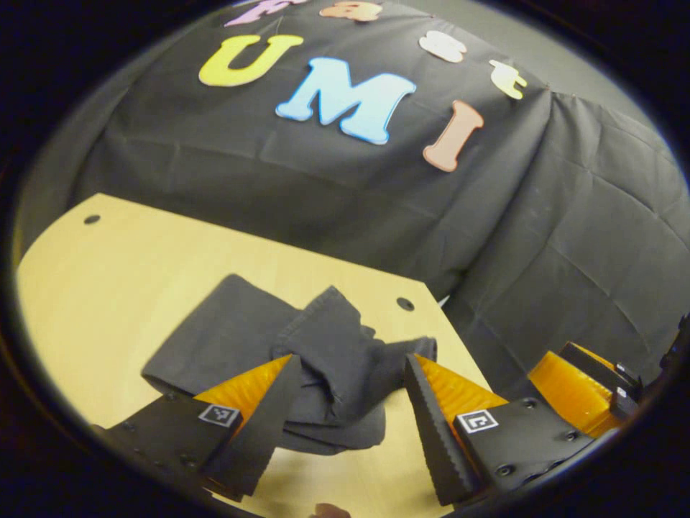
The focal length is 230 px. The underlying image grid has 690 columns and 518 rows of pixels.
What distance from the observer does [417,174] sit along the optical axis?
772 mm

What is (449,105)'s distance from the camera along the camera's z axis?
2.048 feet

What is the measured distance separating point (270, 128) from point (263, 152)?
0.097 meters

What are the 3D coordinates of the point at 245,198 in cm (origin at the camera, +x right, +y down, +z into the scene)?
(-35.6, -24.3, 74.1)

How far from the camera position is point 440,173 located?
2.544 feet

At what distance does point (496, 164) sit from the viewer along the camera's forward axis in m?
0.753

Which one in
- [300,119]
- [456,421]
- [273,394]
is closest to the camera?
[456,421]

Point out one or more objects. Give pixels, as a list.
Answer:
- light wooden table (134,280)

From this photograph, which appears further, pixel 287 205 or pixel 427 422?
pixel 287 205

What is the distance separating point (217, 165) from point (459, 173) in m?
0.911

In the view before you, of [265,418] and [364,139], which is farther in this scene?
[364,139]

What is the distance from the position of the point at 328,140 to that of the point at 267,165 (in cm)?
22.6

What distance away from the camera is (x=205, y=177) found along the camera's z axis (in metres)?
0.674

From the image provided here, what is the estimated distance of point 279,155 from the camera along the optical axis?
0.679 m

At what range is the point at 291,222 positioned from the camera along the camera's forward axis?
81.6cm

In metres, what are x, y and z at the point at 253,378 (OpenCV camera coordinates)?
(-0.052, 0.074, 0.104)

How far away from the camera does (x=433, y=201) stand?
0.833 m

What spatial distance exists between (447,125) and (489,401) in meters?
0.942
